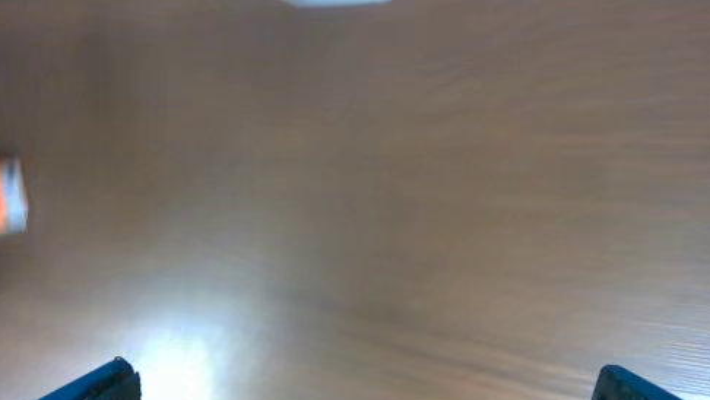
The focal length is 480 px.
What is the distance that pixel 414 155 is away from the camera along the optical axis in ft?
1.096

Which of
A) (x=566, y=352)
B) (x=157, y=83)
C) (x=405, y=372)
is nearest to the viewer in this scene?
(x=566, y=352)

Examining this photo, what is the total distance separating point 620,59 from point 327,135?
0.197 m

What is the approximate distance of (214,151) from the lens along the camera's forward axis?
1.305ft

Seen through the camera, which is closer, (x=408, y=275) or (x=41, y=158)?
(x=408, y=275)

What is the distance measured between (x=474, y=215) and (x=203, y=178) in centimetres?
22.7

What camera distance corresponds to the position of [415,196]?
33.7 cm

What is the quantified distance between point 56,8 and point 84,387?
1.585 ft

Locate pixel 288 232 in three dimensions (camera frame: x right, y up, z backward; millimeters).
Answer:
(-53, -26, -379)

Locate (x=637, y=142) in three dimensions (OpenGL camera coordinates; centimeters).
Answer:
(17.0, 3.5, -28.1)

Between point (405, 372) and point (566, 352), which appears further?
point (405, 372)

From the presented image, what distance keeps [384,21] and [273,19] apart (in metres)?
0.089

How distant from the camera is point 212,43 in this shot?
387mm

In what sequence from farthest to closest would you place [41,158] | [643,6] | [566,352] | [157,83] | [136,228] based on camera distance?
[41,158]
[136,228]
[157,83]
[566,352]
[643,6]

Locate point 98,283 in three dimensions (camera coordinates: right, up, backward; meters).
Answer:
(-0.252, -0.083, -0.467)

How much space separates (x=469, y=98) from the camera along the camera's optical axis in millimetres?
316

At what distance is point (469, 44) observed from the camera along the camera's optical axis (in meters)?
0.312

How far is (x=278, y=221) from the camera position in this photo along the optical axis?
0.382 m

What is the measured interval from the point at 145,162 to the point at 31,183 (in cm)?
15.5

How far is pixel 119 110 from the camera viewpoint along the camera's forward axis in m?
0.432

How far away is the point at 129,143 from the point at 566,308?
38.4 centimetres

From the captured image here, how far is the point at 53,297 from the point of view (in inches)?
19.46

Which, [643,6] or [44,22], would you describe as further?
[44,22]
